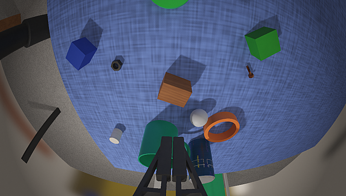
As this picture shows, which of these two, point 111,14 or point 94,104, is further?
point 94,104

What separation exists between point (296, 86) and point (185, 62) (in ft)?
1.051

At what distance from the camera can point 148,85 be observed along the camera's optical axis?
0.246 m

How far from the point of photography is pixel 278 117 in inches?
11.43

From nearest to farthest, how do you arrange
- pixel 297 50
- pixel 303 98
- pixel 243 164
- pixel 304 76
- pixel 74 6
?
pixel 74 6
pixel 297 50
pixel 304 76
pixel 303 98
pixel 243 164

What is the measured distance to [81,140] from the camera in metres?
1.820

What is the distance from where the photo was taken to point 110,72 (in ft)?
0.754

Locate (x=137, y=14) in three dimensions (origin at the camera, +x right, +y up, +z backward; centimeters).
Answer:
(-5.9, 13.7, -16.6)

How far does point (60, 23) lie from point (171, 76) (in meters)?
0.283

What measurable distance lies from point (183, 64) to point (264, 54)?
5.72 inches

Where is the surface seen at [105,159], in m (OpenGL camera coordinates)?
(-1.479, -1.337, -2.190)

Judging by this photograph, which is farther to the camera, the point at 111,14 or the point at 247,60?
the point at 247,60

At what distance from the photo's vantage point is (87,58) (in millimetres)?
188

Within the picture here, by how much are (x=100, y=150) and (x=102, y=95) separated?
2326 millimetres

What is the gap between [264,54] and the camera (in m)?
0.157

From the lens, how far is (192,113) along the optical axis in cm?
25.9

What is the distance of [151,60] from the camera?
0.706 feet
